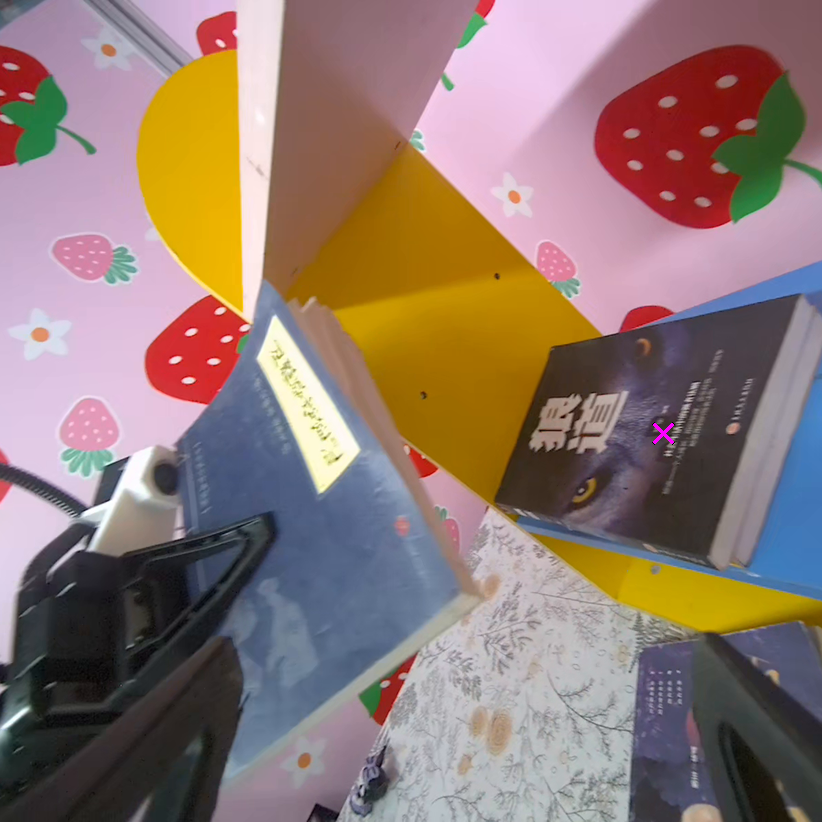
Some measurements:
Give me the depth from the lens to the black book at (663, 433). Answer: Estimated at 26.7 cm.
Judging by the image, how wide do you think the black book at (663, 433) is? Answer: It's about 14.6 cm across.
